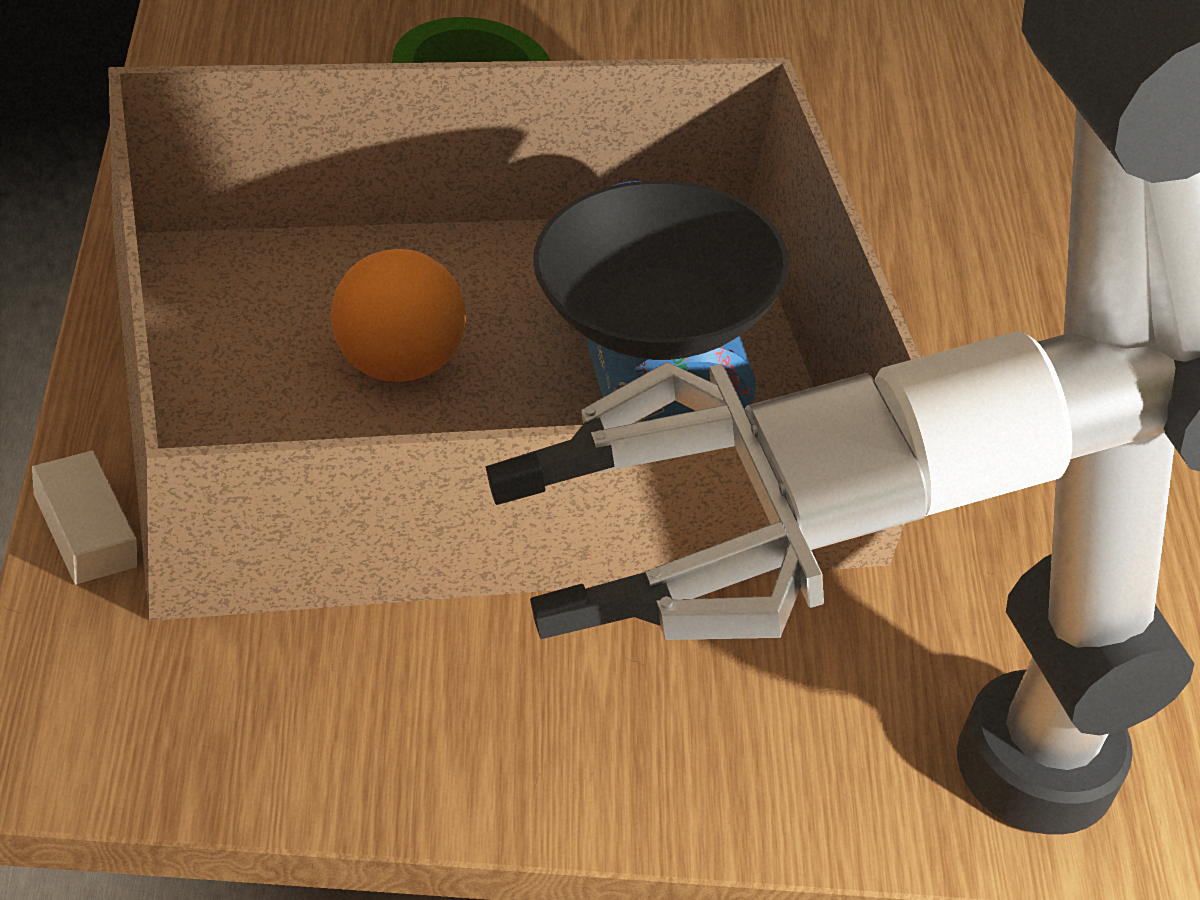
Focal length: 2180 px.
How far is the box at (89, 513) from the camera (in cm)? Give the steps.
Physical size ~ 3.6 cm
Endpoints: (51, 531), (117, 501)
Apparent size = sqrt((117 - 51)**2 + (531 - 501)**2) = 72 px
Depth = focal length * physical size / apparent size = 2180 * 3.6 / 72 = 109.0 cm
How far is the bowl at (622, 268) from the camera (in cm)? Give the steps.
Physical size ~ 13.4 cm
Endpoints: (533, 265), (786, 274)
Apparent size = sqrt((786 - 533)**2 + (274 - 265)**2) = 253 px
Depth = focal length * physical size / apparent size = 2180 * 13.4 / 253 = 115.5 cm
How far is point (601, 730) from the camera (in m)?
1.093
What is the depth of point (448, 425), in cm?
122.1
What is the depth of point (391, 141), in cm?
128.6
